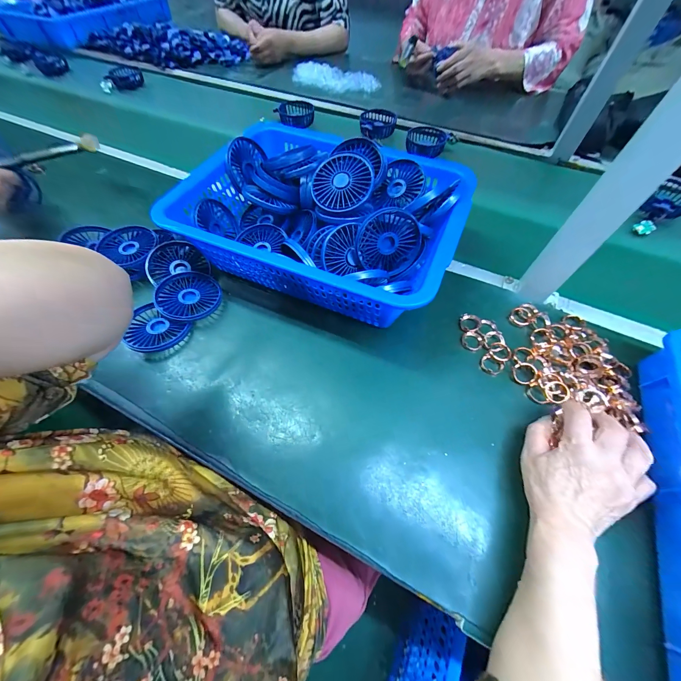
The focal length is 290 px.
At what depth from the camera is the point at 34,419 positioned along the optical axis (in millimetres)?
229

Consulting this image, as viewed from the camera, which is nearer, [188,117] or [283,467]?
[283,467]

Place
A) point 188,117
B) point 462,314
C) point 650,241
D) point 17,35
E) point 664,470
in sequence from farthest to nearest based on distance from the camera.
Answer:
point 17,35, point 188,117, point 650,241, point 462,314, point 664,470

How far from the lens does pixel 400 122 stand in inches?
29.60

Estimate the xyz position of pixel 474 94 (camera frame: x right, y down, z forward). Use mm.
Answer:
(404, -743, 867)

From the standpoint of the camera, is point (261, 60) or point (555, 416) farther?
point (261, 60)

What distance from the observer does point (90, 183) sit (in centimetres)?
59.4

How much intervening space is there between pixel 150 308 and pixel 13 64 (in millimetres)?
1023

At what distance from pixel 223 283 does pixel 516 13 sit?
3.770 feet

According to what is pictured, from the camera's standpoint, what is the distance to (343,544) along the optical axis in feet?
0.954

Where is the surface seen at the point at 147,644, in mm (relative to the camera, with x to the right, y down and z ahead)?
(-100, 158, 149)

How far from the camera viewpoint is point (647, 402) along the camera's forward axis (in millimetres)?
336

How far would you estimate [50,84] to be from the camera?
0.788 metres

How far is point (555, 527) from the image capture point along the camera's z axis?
0.252 meters

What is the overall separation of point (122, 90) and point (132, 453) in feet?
3.223

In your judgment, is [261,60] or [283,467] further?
[261,60]

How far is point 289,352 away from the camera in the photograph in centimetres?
40.3

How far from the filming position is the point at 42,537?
15.6cm

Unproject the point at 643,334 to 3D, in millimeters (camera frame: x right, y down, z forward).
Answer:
(440, -9, 416)

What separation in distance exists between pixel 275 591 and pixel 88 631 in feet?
0.388

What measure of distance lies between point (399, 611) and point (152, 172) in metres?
1.232

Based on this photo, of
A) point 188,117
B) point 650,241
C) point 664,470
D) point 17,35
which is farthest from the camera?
point 17,35

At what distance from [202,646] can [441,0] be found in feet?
5.441
